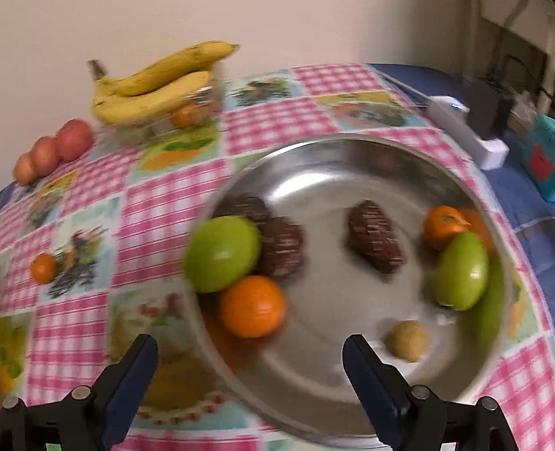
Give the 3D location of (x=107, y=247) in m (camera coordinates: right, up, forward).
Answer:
(-0.168, -0.017, 0.229)

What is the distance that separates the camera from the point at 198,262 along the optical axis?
0.143m

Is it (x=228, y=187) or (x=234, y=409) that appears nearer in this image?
(x=234, y=409)

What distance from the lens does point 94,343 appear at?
0.559 ft

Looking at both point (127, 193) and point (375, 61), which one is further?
point (375, 61)

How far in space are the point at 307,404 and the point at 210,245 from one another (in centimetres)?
10.7

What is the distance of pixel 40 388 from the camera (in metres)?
0.142

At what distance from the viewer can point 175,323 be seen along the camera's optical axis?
17.7 cm

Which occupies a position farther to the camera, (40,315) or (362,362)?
(40,315)

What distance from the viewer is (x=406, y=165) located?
212 millimetres

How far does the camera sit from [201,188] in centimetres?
24.9

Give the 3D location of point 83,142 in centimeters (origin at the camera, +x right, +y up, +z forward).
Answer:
(-32.8, 16.1, 36.4)

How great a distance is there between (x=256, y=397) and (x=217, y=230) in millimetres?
95

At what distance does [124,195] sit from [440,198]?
312mm

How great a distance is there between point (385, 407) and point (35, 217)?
468 millimetres

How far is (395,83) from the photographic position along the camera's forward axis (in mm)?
360

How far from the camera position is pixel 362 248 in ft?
0.593

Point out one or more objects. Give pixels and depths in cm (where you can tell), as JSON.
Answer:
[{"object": "small tan fruit", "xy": [407, 340], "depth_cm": 13.5}, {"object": "white box", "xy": [464, 133]}, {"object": "steel plate", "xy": [320, 175], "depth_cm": 23.4}]
